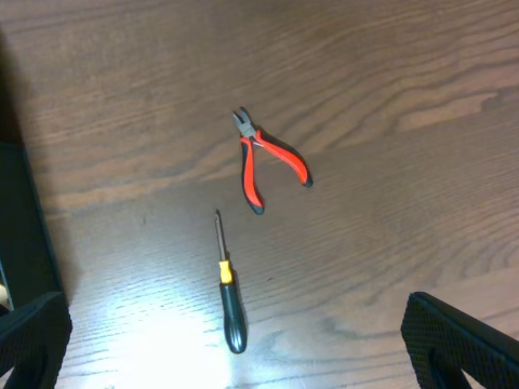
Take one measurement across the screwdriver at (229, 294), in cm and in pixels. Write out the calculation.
Real span ≈ 15.3 cm
Edge pixels: (218, 211), (238, 353)
Span in pixels = √((238 - 218)² + (353 - 211)²) = 143 px
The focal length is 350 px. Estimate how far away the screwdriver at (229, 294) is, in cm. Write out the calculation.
Depth = focal length · real span / span in pixels = 350 · 15.3 / 143 = 37.4 cm
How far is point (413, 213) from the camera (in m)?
0.387
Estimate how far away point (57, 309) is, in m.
0.089
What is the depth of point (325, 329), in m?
0.388
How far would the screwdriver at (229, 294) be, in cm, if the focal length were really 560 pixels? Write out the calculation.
Depth = focal length · real span / span in pixels = 560 · 15.3 / 143 = 59.9 cm
